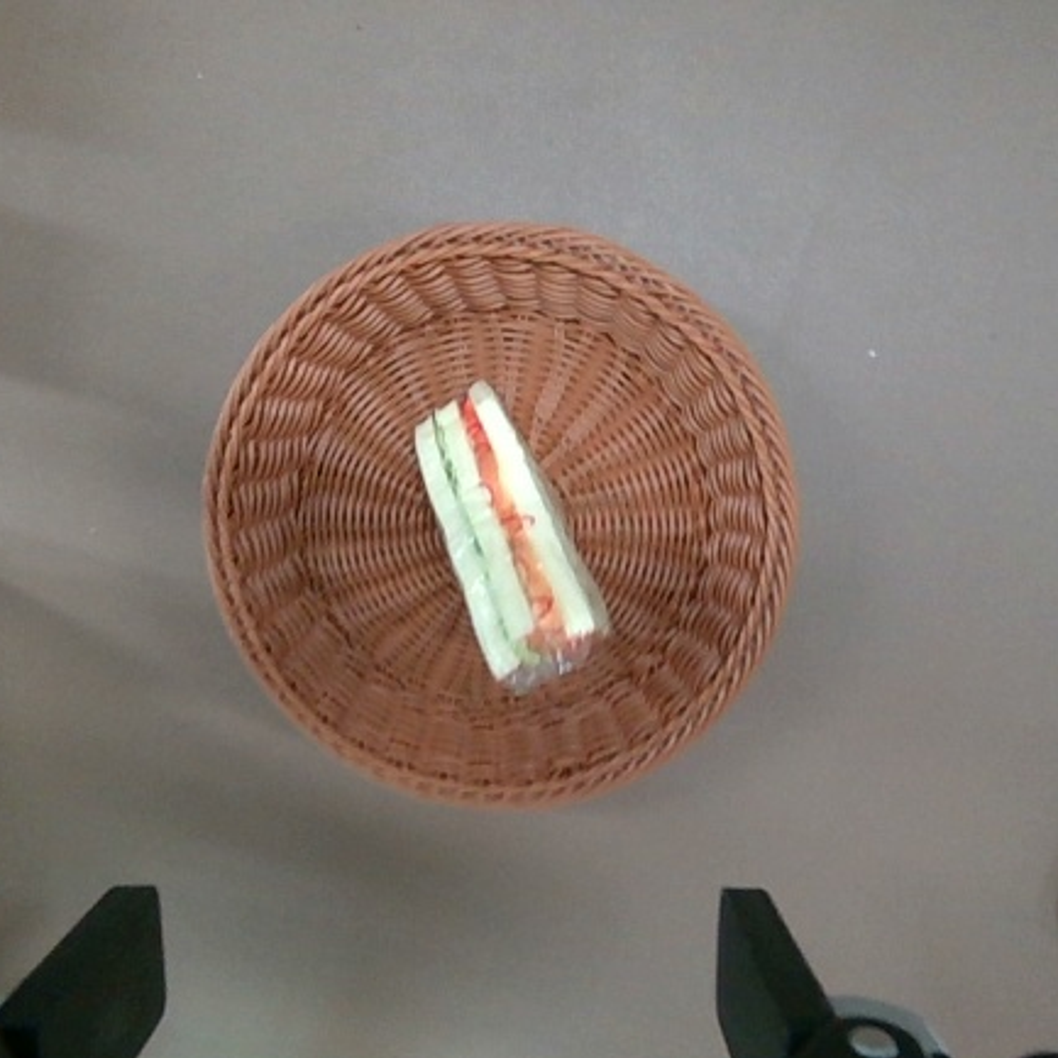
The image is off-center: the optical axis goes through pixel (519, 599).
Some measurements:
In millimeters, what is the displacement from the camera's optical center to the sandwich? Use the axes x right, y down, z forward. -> (-5, -24, 424)
